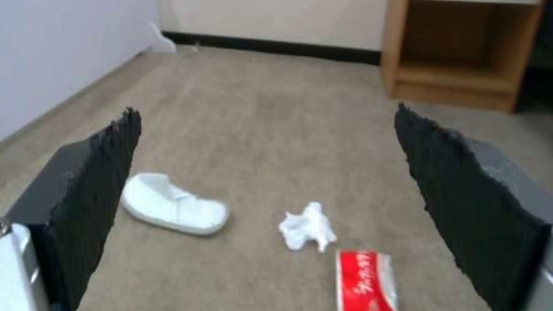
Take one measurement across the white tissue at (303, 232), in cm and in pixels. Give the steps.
Actual size ≈ 9.9 cm
Edges: (284, 241), (329, 221)
Apparent size = √((329 − 284)² + (241 − 221)²) = 49 px
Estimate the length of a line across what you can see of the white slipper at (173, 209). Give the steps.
Actual size ≈ 8.4 cm
Edges: (167, 227), (181, 189)
Apparent size = √((181 − 167)² + (227 − 189)²) = 40 px
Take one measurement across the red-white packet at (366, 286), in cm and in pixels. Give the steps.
Actual size ≈ 9.2 cm
Edges: (336, 288), (395, 286)
Apparent size = √((395 − 336)² + (288 − 286)²) = 59 px
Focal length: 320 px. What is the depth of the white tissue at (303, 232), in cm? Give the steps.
Depth = focal length × actual size / apparent size = 320 × 9.9 / 49 = 64.7 cm
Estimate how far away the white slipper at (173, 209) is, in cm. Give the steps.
Depth = focal length × actual size / apparent size = 320 × 8.4 / 40 = 67.2 cm
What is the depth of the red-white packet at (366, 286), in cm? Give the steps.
Depth = focal length × actual size / apparent size = 320 × 9.2 / 59 = 49.9 cm
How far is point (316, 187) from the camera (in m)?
0.762
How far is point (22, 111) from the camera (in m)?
0.933
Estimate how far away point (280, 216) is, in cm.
68.4
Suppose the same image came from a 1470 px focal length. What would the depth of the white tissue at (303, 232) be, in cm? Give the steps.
Depth = focal length × actual size / apparent size = 1470 × 9.9 / 49 = 297.0 cm
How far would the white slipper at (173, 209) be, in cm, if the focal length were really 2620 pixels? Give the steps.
Depth = focal length × actual size / apparent size = 2620 × 8.4 / 40 = 550.2 cm
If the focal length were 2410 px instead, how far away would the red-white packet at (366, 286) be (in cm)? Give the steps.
Depth = focal length × actual size / apparent size = 2410 × 9.2 / 59 = 375.8 cm
